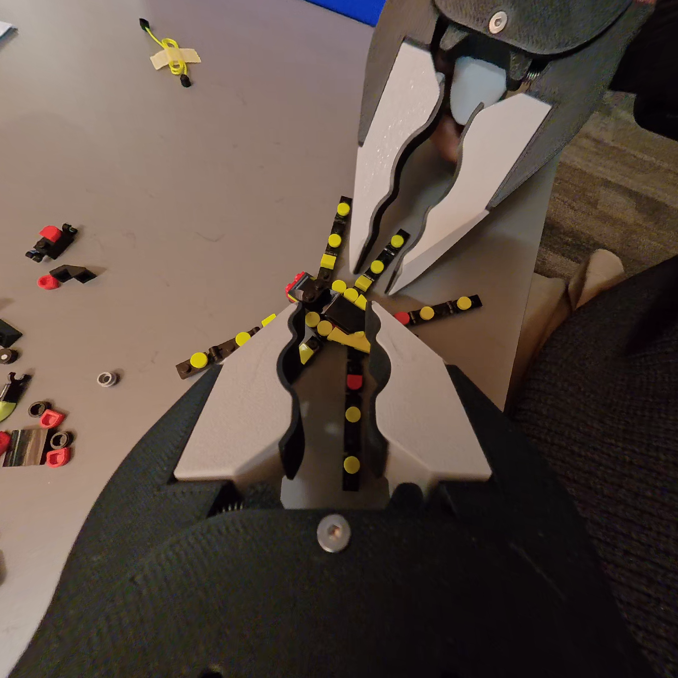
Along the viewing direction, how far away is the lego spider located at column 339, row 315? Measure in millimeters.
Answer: approx. 149 mm
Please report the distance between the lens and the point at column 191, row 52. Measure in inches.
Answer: approx. 8.8 in
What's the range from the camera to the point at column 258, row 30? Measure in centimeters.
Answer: approx. 24.1 cm
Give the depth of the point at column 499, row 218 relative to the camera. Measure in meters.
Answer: approx. 0.208 m
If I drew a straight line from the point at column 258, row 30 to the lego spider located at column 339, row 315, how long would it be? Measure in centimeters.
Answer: approx. 27.5 cm
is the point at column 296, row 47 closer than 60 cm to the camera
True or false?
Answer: true
